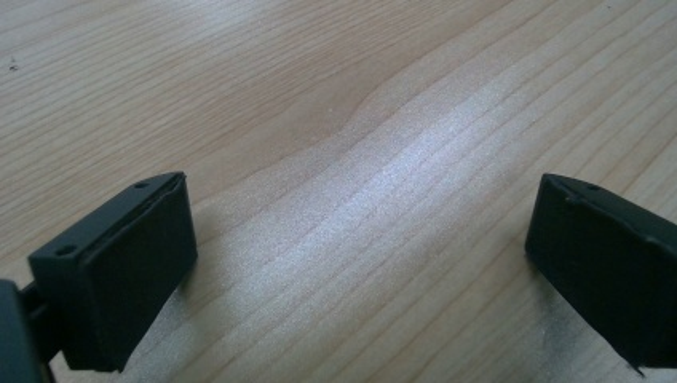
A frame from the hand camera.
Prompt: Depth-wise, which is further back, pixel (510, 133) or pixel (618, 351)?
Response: Pixel (510, 133)

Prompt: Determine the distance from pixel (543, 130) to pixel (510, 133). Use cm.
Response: 1.2 centimetres

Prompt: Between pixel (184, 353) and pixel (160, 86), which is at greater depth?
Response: Pixel (160, 86)

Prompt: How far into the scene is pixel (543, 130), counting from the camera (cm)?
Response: 11.3 centimetres

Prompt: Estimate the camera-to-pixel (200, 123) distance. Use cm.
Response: 11.3 centimetres

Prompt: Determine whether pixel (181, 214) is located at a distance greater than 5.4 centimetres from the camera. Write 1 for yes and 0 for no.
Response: 1

